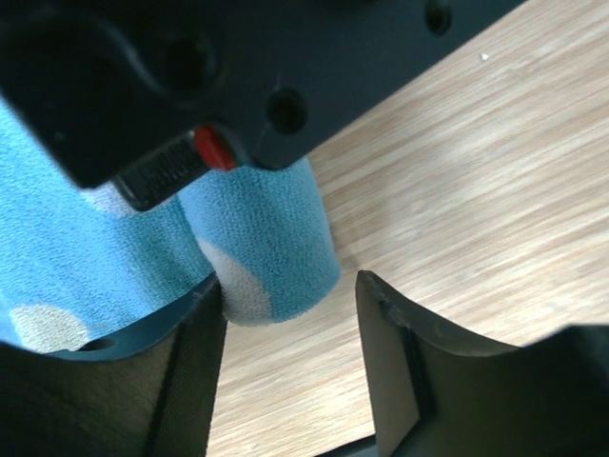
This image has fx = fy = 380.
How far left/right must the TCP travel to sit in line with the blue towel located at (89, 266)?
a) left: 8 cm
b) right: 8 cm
a) left: 8 cm
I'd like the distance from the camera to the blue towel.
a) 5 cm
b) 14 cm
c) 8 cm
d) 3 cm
b) 14 cm
